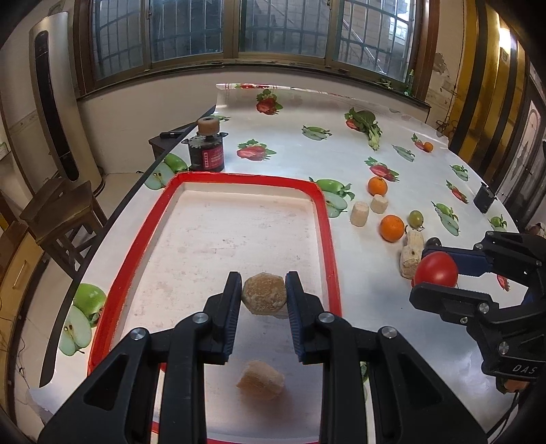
(1) Quick sanity check: the spot at pixel (x=167, y=291) more than 17 in out from the camera?
Solution: No
(2) how far is it the spot at pixel (x=87, y=215) to the spot at pixel (x=241, y=345)
(Unit: inches) Leave out the unit.
Solution: 36.4
(3) Which is the more faraway one, the spot at pixel (x=185, y=145) or the spot at pixel (x=394, y=92)?
Solution: spot at pixel (x=394, y=92)
(4) Is the distance from the camera to the spot at pixel (x=241, y=345) smaller than the distance from the camera to the spot at pixel (x=87, y=215)?
Solution: Yes
(5) I'm checking: the spot at pixel (x=92, y=234) further than 90 in from the camera?
Solution: No
(6) please estimate depth for the spot at pixel (x=118, y=108)
(Unit: inches) Leave out the unit.
Solution: 46.8
(7) Q: distance between the spot at pixel (x=92, y=234) and the spot at pixel (x=185, y=145)? (Unit: inches) Leave out the unit.
Solution: 51.8
(8) Let me check the distance from the spot at pixel (x=394, y=92) to the spot at pixel (x=167, y=291). (Unit: inches) Leave out the unit.
Solution: 60.9
